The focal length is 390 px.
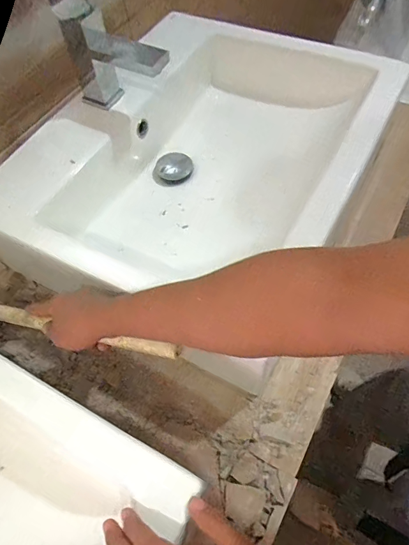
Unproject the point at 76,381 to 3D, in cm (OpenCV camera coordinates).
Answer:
(-18.2, 15.5, 55.2)

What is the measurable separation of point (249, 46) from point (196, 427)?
66.9 centimetres

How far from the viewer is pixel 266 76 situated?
0.758 metres

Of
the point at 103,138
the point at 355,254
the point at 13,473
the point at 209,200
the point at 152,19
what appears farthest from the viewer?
the point at 152,19

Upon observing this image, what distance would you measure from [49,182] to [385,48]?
126.4 centimetres

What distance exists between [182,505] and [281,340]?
0.172 metres

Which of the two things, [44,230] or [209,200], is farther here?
[209,200]

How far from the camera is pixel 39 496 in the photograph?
416 mm

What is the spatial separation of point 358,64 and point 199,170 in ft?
1.046

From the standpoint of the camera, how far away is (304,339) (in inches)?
10.77

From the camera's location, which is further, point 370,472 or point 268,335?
point 370,472

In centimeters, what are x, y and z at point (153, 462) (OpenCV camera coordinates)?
(-4.6, 17.1, 34.6)

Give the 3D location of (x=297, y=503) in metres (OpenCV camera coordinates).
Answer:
(0.270, 0.674, 1.115)

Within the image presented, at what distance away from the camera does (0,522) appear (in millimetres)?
416

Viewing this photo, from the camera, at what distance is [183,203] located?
66.5cm

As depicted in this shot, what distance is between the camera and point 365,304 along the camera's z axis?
0.235 metres

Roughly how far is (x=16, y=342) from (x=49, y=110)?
37.2 centimetres

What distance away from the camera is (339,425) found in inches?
43.81

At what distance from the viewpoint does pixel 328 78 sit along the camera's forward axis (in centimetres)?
69.3

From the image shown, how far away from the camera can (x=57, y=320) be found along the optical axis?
0.421 m

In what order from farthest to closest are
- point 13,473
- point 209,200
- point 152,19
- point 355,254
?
point 152,19, point 209,200, point 13,473, point 355,254

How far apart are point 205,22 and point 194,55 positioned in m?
0.060

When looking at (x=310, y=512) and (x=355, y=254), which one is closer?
(x=355, y=254)
